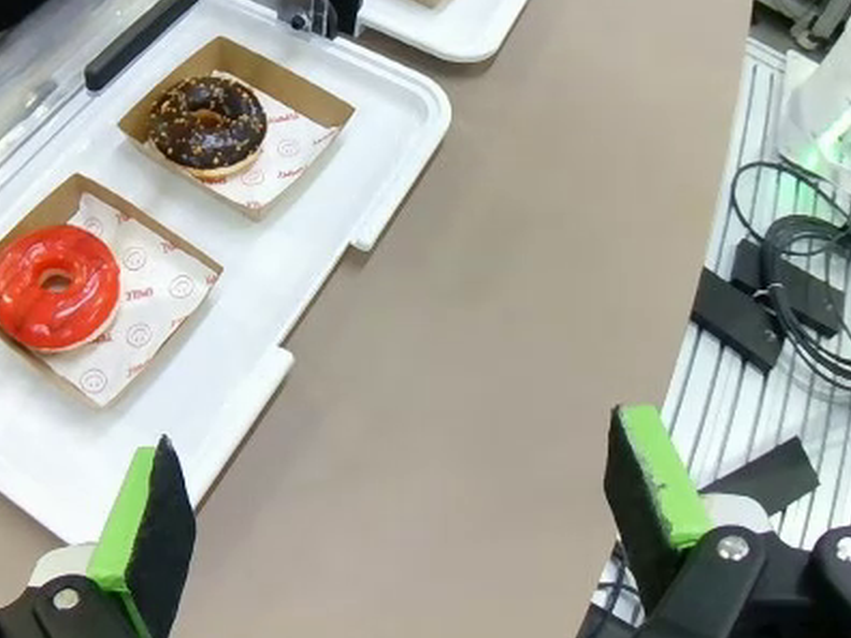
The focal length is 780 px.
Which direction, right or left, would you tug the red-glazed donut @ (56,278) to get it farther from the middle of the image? Left.
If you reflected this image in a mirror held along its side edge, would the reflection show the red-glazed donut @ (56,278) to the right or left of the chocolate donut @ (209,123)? Right.
